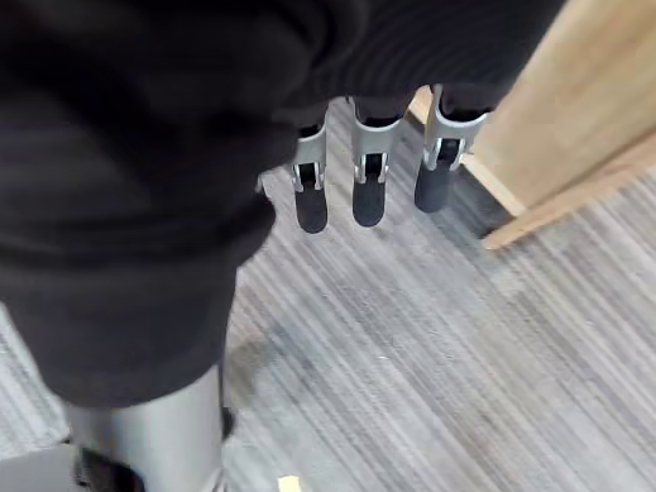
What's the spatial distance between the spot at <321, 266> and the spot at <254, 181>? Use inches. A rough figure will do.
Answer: 19
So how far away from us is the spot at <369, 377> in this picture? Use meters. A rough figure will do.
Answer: 0.52
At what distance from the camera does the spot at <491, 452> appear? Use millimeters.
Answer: 516
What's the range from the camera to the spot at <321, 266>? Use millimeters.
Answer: 552
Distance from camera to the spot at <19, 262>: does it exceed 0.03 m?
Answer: yep
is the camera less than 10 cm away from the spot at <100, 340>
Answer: yep
